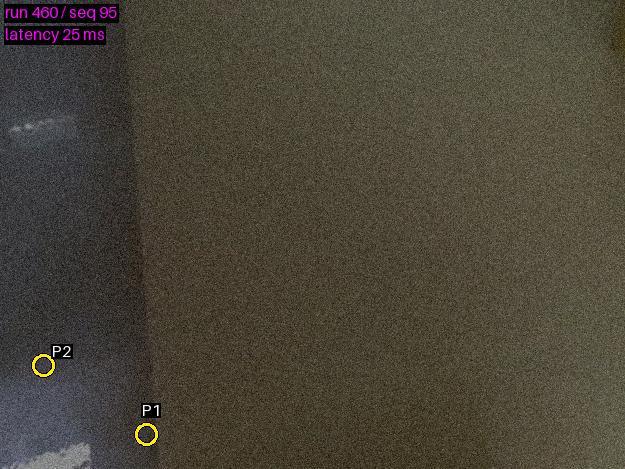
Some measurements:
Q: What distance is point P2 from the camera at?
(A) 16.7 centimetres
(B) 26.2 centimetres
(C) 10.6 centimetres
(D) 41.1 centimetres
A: (C) 10.6 centimetres
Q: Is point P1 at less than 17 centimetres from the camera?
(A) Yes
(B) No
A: (A) Yes
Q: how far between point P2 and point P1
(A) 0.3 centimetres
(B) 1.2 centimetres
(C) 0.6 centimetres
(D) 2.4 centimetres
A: (D) 2.4 centimetres
